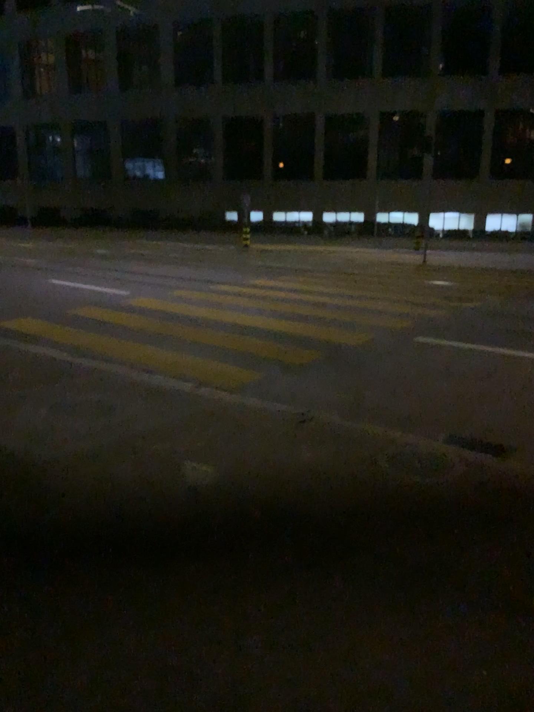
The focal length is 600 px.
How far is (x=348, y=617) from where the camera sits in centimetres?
221

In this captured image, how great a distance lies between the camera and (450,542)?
8.89ft

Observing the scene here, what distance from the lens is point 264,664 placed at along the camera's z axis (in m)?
1.99

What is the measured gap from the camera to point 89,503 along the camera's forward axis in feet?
10.2

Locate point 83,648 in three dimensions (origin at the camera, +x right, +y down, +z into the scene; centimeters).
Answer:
(-63, 103, 206)

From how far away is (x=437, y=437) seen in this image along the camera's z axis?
4.07 m

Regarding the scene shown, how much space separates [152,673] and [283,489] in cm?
144

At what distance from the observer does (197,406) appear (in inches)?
184

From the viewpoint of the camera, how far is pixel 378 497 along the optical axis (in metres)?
3.16

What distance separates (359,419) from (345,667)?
2.53 metres

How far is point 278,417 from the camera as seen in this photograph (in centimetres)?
443

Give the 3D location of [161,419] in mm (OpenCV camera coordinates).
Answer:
(-764, 525, 4371)

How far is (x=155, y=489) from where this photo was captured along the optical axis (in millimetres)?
3283

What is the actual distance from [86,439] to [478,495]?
248 cm

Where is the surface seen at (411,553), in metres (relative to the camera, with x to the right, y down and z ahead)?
(0.64, 0.90, 2.62)
